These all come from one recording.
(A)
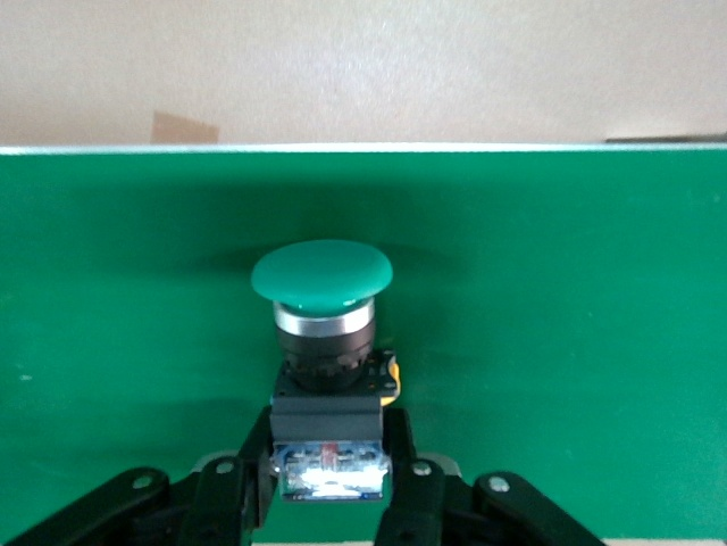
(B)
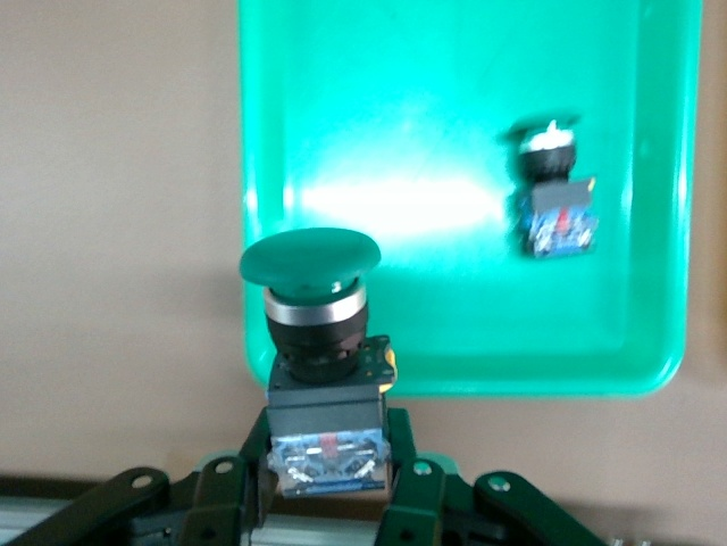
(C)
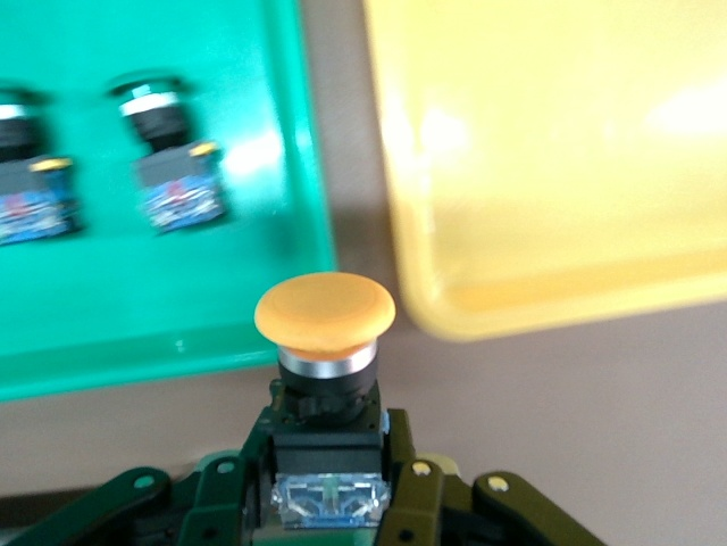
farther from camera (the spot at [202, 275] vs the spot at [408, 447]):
The spot at [202, 275].
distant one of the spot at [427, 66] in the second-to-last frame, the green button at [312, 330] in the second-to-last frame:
The spot at [427, 66] in the second-to-last frame.
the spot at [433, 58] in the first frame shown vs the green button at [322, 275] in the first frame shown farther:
The spot at [433, 58] in the first frame shown.
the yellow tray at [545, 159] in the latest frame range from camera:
0.263 m.
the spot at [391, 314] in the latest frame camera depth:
0.131 m.
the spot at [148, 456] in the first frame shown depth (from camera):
0.158 m.
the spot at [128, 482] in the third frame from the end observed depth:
0.107 m.
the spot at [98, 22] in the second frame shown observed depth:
0.268 m.
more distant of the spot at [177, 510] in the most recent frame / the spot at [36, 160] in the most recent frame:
The spot at [36, 160] in the most recent frame.
